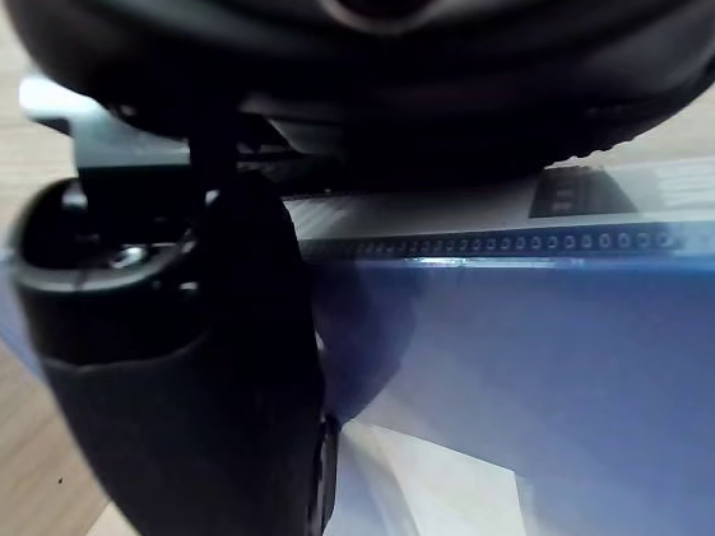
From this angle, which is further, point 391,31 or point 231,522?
point 231,522

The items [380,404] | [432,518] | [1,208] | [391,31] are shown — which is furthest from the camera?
[1,208]

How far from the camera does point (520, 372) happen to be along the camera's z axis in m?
0.07

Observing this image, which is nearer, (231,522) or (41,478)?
(231,522)

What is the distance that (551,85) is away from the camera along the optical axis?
0.05m

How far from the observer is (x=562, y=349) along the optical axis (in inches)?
2.58

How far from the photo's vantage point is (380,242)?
73mm

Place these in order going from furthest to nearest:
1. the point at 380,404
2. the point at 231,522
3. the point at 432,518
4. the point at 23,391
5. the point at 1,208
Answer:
1. the point at 23,391
2. the point at 1,208
3. the point at 432,518
4. the point at 380,404
5. the point at 231,522

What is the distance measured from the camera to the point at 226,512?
6.3cm

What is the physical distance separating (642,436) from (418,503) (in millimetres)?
68

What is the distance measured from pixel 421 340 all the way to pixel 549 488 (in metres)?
0.05

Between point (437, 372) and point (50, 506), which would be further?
point (50, 506)

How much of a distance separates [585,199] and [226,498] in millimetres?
82

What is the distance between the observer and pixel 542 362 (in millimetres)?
69

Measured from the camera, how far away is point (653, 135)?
12.3cm

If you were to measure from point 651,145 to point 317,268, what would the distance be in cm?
12.2

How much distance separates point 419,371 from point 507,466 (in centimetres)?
3.5

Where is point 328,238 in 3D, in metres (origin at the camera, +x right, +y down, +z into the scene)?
(-0.006, -0.006, 0.078)

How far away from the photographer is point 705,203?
2.49 inches

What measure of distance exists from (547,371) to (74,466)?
14.98 inches

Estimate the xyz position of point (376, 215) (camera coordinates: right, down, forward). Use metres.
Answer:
(0.004, -0.011, 0.084)

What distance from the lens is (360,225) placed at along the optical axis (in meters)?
0.08

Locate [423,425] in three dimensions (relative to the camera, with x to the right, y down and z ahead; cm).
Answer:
(1.6, 3.8, 9.0)
